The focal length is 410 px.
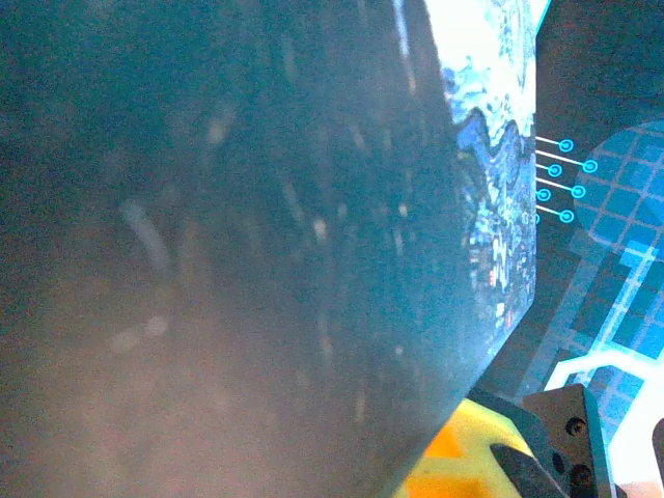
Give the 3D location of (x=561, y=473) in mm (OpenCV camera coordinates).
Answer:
(70, 68, 121)

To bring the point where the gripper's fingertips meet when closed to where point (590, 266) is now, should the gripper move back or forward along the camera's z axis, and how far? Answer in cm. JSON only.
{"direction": "forward", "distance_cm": 45.5}

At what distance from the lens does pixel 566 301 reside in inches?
22.12

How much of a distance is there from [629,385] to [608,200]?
0.246 meters

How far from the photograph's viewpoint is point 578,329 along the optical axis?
55.4 cm

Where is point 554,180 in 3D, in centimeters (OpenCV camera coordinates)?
(31.7, -9.7, 57.1)

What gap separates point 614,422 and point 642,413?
3.5 centimetres

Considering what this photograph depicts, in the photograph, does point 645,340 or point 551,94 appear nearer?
point 645,340

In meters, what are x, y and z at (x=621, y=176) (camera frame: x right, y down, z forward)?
(0.388, -0.096, 0.534)

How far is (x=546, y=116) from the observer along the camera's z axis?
1.894ft

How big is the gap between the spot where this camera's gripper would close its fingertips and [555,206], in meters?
0.580

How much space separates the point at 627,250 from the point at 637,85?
0.715ft

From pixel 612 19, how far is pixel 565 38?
2.18 inches

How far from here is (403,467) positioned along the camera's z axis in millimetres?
57

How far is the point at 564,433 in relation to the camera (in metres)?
0.133

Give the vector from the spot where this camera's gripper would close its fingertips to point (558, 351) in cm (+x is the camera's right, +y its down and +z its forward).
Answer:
(31.9, 11.1, 47.3)

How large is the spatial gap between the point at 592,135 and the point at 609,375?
0.326 meters

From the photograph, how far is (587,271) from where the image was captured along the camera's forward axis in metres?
0.550

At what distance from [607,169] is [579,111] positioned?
90 millimetres

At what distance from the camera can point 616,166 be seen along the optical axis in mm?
537

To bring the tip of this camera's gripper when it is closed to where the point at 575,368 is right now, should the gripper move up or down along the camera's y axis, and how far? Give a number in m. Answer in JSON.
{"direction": "down", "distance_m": 0.133}

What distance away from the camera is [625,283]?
53.0 cm

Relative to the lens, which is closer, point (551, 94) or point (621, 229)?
point (621, 229)

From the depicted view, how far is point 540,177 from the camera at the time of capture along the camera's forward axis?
58.0 centimetres

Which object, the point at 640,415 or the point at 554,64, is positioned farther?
the point at 554,64
